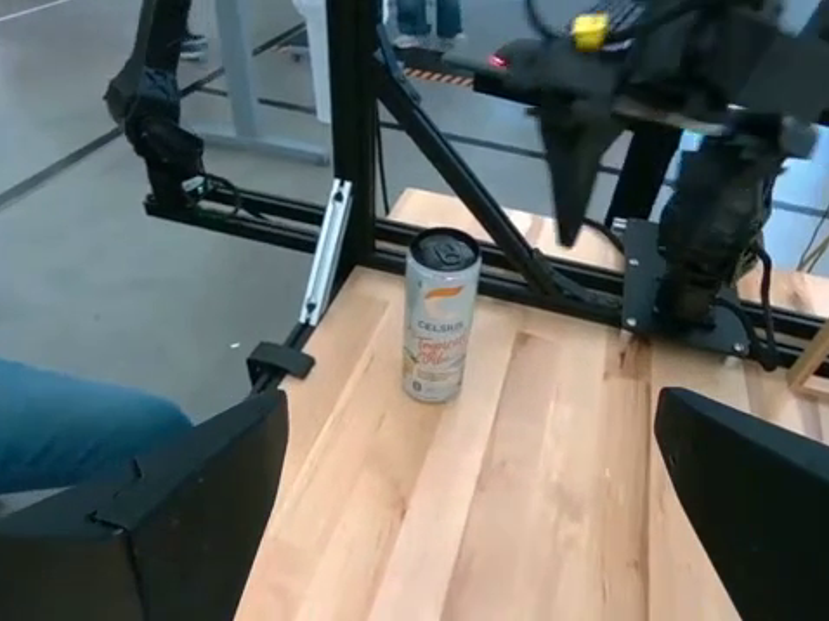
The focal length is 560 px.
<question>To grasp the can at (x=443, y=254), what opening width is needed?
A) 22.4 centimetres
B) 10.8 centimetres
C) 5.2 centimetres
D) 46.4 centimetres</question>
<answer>C)</answer>
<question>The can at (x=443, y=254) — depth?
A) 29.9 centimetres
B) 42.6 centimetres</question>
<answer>B)</answer>
